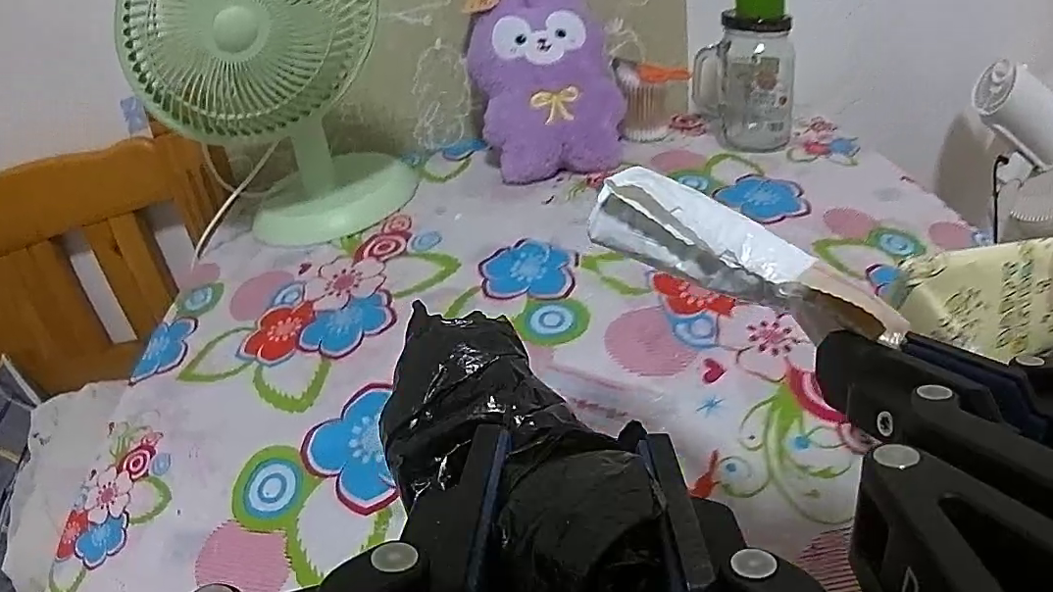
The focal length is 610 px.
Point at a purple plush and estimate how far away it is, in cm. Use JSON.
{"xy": [536, 53], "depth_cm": 53.8}
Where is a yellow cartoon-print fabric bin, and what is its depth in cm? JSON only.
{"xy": [1010, 300], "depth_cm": 25.4}
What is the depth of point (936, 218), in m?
0.462
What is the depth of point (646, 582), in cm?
8.2
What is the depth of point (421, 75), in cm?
62.8
